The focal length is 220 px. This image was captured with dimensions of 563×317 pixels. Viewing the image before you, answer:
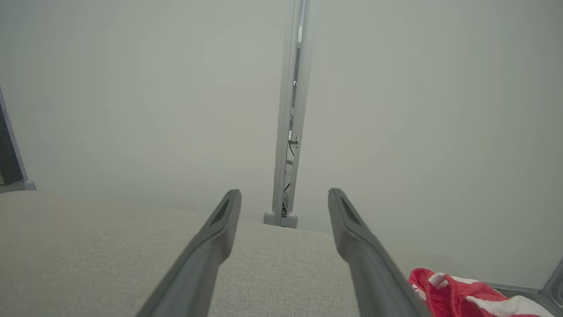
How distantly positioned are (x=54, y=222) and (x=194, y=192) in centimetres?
36.3

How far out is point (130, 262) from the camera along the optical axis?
0.305 metres

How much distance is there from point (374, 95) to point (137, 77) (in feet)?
2.177

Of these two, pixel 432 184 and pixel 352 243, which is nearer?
pixel 352 243

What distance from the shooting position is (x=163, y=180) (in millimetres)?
723

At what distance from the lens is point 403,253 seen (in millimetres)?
384

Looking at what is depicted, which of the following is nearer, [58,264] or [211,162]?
[58,264]

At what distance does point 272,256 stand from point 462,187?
595mm

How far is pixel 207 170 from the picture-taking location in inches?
27.30

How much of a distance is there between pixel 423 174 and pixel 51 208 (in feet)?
2.981

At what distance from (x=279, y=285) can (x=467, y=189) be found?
62.7 cm

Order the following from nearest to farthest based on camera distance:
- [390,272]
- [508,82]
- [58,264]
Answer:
[390,272] → [58,264] → [508,82]

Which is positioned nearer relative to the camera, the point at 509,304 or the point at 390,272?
the point at 390,272

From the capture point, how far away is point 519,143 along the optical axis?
21.34 inches

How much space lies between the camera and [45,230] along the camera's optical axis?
0.360m

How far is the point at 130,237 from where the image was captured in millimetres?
357

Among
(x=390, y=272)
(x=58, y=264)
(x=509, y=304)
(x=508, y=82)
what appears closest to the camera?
(x=390, y=272)

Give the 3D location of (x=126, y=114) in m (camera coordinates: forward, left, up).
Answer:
(0.660, 0.474, 0.134)

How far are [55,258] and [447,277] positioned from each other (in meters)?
0.523

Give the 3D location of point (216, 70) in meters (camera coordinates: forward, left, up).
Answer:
(0.589, 0.173, 0.240)

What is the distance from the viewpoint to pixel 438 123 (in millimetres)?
556

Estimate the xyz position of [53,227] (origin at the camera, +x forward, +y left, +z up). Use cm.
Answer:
(37.1, 40.7, -12.5)

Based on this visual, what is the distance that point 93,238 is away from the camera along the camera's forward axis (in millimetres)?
349
